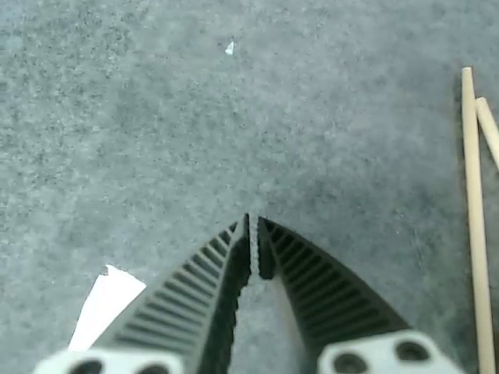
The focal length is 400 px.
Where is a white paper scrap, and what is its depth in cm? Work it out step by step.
Location: (106, 300)
Edges: (73, 332), (128, 273)
Size in the image = sqrt((128 - 73)**2 + (332 - 273)**2) = 81 px
True size ~ 3.2 cm
Distance = focal length * true size / size in the image = 400 * 3.2 / 81 = 15.8 cm
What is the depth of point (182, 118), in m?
0.178
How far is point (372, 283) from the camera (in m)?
0.171
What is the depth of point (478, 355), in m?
0.168
